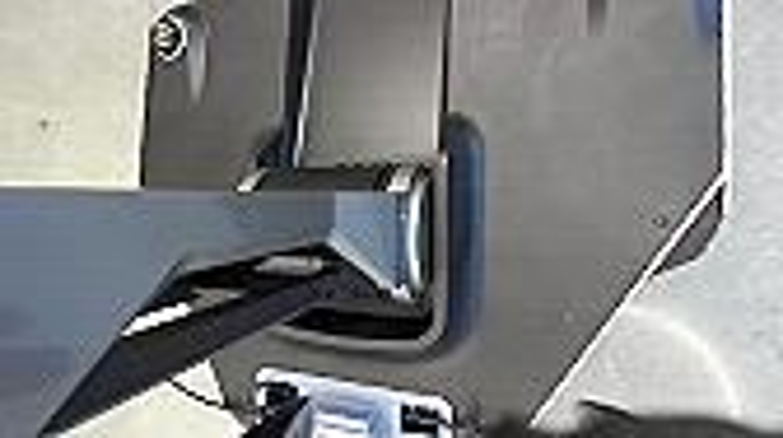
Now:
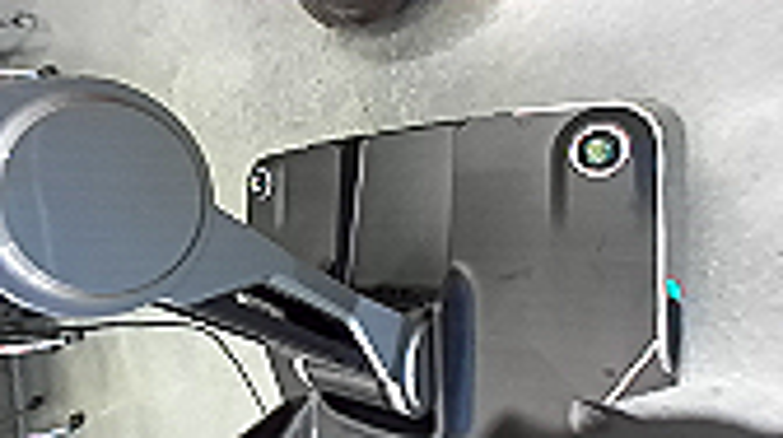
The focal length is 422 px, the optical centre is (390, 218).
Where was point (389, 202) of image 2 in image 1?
[353, 58]
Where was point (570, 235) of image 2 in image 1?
[611, 58]
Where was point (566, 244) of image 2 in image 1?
[605, 70]
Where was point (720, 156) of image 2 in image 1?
hidden
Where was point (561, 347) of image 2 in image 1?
[598, 197]
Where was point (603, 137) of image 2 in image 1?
out of view
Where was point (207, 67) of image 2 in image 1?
out of view
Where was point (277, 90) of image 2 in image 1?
out of view
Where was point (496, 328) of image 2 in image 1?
[512, 184]
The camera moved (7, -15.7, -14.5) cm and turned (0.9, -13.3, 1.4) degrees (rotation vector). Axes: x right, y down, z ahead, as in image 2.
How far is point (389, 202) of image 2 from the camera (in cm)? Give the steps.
Match in image 1: (353, 58)
Lens distortion: small
Without the rotation = (353, 58) rotated by (-0.9, 13.3, -1.4) degrees = (448, 64)
Parallax in y = 64 - 202 = -138 px
Pixels from centre = 64 - 218 = -154 px
Depth = (focal length × move down - pixels from centre × move ahead) / parallax = (422 × (-15.7) - (-154) × (-14.5)) / (-138) = (-6625.4 - 2233) / (-138) = -8858.4 / (-138) = 64.2 cm
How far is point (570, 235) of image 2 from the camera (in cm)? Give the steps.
Match in image 1: (611, 58)
Lens distortion: small
Without the rotation = (611, 58) rotated by (-0.9, 13.3, -1.4) degrees = (749, 32)
Parallax in y = 32 - 235 = -203 px
Pixels from centre = 32 - 218 = -186 px
Depth = (focal length × move down - pixels from centre × move ahead) / parallax = (422 × (-15.7) - (-186) × (-14.5)) / (-203) = (-6625.4 - 2697) / (-203) = -9322.4 / (-203) = 45.9 cm
